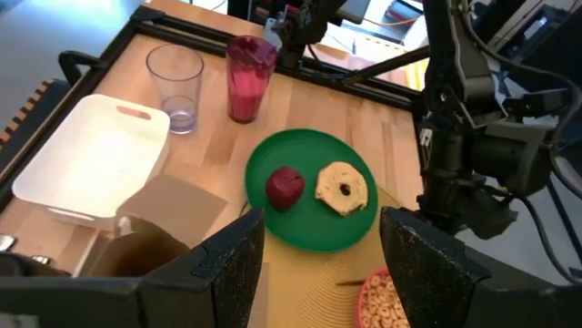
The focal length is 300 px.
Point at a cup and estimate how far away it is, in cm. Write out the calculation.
Location: (175, 63)
Endpoints: (169, 45), (195, 124)
Apparent size = sqrt((195 - 169)^2 + (124 - 45)^2) = 83 px
True size: about 14.3 cm
Distance = focal length * true size / apparent size = 300 * 14.3 / 83 = 51.7 cm
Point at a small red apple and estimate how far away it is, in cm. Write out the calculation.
Location: (285, 182)
Endpoints: (270, 202), (298, 173)
Apparent size = sqrt((298 - 270)^2 + (202 - 173)^2) = 40 px
True size: about 6.5 cm
Distance = focal length * true size / apparent size = 300 * 6.5 / 40 = 48.8 cm
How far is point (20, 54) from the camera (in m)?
1.556
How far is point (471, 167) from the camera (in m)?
0.364
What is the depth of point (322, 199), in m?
0.553
